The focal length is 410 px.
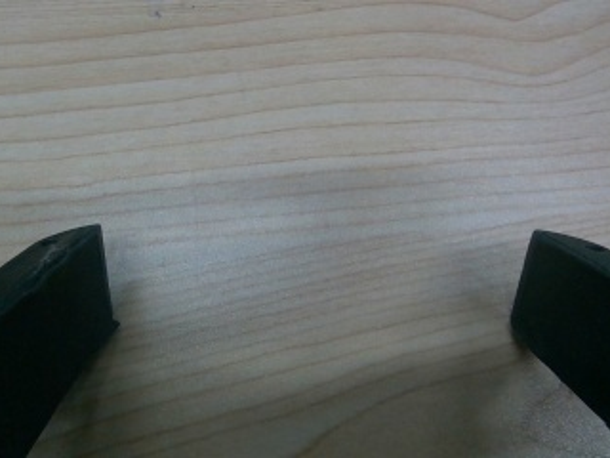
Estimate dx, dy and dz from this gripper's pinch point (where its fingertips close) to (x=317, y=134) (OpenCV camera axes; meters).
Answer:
(0.002, -0.033, 0.004)

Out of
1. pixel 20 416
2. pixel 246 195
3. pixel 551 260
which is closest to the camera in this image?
pixel 20 416

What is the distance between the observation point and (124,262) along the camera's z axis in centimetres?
9.7

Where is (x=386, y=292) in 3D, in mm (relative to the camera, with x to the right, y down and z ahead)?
(19, 15, 99)

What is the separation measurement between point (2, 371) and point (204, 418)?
42 mm

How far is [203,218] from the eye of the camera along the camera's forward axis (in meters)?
0.104

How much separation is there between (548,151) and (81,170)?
0.129 meters

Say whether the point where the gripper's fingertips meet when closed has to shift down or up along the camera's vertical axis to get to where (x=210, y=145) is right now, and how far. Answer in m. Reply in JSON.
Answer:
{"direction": "up", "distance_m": 0.030}

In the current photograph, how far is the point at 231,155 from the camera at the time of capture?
112 millimetres

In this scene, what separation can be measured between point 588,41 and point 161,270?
15.1cm

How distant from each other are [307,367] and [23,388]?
2.13 inches

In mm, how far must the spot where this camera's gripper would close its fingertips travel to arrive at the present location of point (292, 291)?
18

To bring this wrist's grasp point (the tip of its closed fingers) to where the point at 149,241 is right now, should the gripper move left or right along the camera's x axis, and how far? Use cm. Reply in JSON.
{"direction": "left", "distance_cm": 4.0}

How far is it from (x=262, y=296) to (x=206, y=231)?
0.86 inches

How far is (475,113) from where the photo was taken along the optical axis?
125mm

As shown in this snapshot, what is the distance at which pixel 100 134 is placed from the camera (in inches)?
4.38

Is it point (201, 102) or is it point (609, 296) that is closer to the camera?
point (609, 296)

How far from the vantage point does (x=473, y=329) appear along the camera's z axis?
0.097 m

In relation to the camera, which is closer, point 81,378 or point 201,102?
point 81,378

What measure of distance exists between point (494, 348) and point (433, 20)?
10.6cm

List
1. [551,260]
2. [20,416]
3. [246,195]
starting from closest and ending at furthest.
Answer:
1. [20,416]
2. [551,260]
3. [246,195]

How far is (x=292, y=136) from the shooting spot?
0.116 meters

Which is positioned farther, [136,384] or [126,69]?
[126,69]

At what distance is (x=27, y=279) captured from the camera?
60mm

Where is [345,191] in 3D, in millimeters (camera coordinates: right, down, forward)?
(10, -10, 110)

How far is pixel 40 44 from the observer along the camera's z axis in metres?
0.123

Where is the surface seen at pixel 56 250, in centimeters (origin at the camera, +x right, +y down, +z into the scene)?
(-4.3, 0.4, 6.8)
